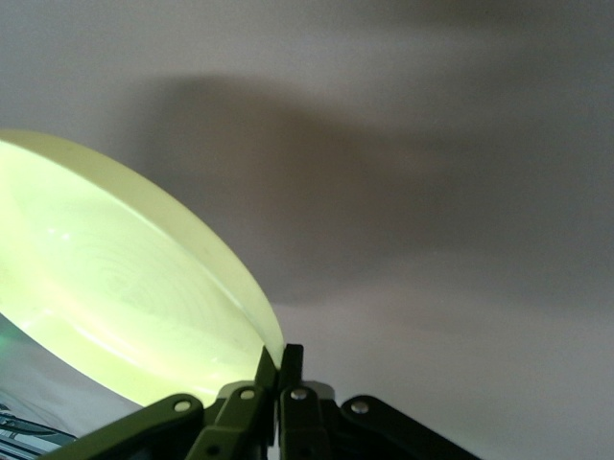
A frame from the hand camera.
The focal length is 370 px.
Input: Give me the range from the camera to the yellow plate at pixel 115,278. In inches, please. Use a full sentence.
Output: From the lens, the yellow plate at pixel 115,278 is about 6.9 inches away.
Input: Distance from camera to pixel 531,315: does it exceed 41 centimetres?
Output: nope
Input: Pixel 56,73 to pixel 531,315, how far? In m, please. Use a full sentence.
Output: Taking depth into account, pixel 56,73 and pixel 531,315 are 0.353 metres apart.
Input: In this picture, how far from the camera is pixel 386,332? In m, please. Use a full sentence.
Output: Pixel 386,332 sits 0.299 metres from the camera.
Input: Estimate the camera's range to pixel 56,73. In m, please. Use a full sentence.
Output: The z-distance from the camera to pixel 56,73 is 0.240 metres.
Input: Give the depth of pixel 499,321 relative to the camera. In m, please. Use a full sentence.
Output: In camera coordinates, pixel 499,321 has a depth of 0.258 metres.
